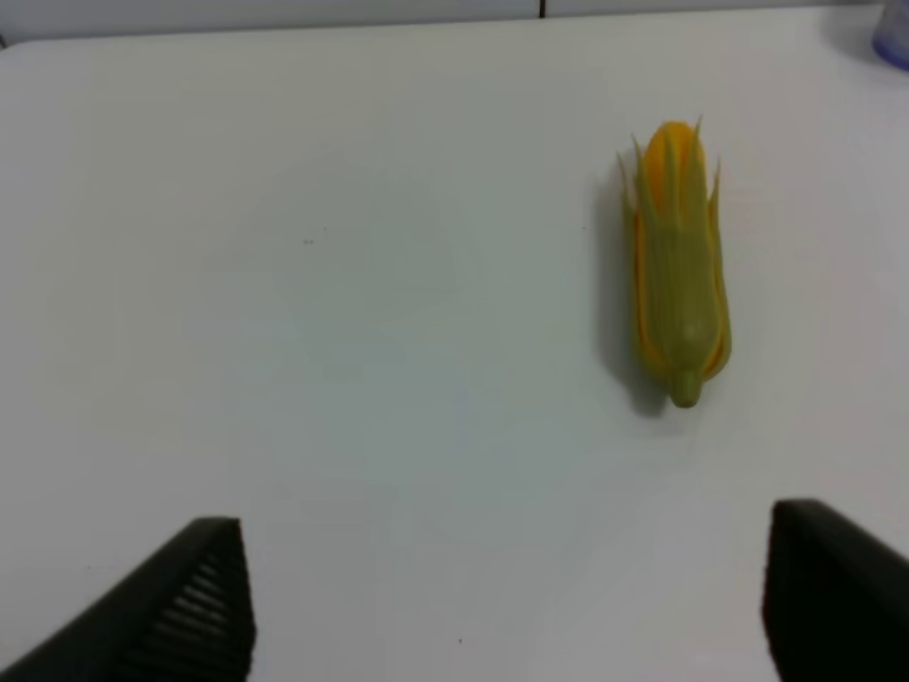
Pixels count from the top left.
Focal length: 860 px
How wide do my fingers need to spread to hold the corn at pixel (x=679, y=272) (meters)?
0.046 m
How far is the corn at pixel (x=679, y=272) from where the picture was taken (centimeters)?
43.5 cm
